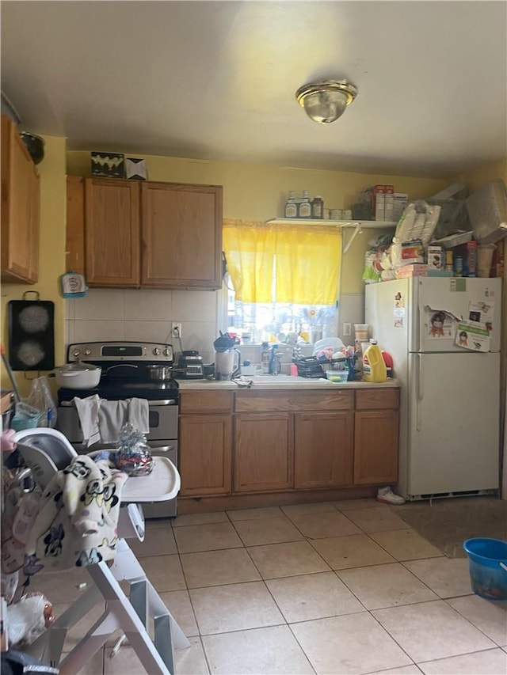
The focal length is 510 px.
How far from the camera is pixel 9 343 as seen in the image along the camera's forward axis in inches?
129

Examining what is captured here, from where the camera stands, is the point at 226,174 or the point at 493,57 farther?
the point at 226,174

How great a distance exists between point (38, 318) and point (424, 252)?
8.66 ft

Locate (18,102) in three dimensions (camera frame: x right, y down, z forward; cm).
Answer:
(-127, -128, 279)

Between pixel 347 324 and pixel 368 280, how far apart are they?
0.39m

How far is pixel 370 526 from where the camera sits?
3182 mm

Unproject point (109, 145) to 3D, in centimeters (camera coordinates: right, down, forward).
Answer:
(-98, -131, 349)

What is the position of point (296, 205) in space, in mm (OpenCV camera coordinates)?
(323, -991, 3854)

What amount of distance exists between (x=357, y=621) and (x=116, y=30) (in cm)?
269

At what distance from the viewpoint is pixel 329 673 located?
1.88 meters

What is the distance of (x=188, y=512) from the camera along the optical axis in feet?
11.0

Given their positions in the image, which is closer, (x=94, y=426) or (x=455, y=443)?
(x=94, y=426)

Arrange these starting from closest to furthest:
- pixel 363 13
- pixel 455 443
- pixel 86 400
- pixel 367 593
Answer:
pixel 363 13
pixel 367 593
pixel 86 400
pixel 455 443

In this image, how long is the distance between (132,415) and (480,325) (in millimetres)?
2420

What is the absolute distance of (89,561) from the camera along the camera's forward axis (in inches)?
55.7

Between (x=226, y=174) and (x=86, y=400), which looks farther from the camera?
(x=226, y=174)

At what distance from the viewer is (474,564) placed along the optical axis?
2404 millimetres

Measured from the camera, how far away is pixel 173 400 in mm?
3207

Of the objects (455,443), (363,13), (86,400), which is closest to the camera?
(363,13)

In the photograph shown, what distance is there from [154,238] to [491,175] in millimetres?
2464

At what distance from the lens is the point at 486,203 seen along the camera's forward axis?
3600mm

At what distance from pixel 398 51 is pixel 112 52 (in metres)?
1.27

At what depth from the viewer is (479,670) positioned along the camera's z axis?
74.9 inches
